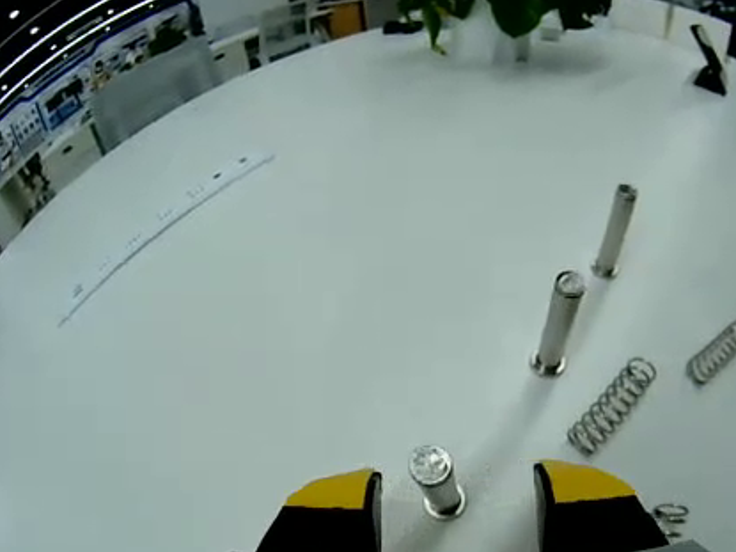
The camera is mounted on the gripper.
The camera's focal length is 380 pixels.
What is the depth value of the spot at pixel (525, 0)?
15.4 in
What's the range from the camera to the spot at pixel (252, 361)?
8.1 in
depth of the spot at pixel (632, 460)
4.7 in
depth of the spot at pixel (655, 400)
5.2 in
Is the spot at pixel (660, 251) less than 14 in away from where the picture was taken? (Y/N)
Y
